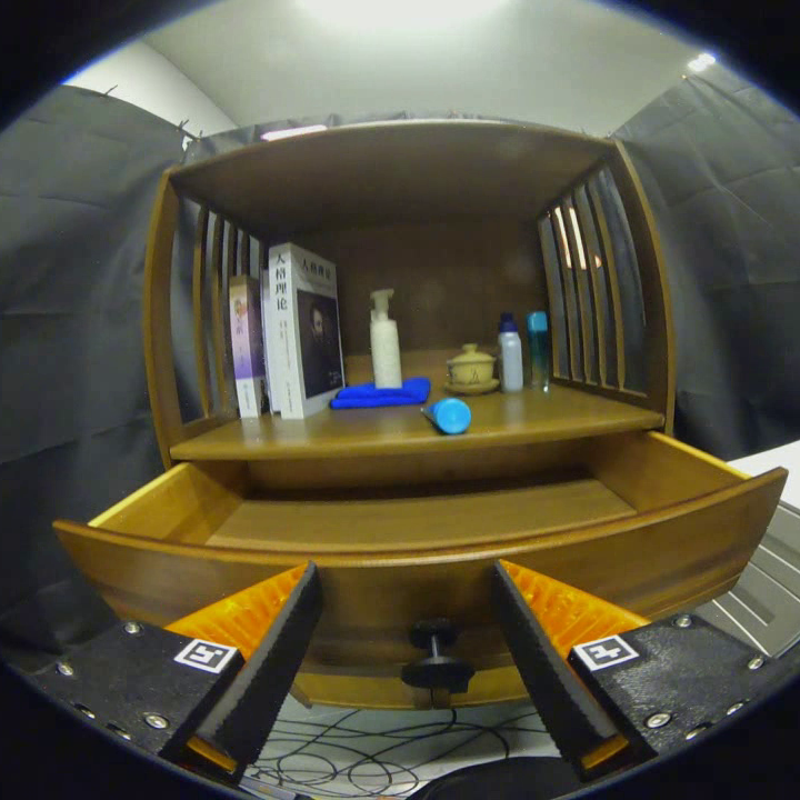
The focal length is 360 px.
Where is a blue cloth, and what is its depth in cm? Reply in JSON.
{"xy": [361, 396], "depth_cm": 52.1}
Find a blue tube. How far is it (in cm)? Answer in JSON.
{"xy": [450, 412], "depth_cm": 32.6}
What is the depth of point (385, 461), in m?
0.488
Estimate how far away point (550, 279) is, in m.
0.591
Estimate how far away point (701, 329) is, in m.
0.841
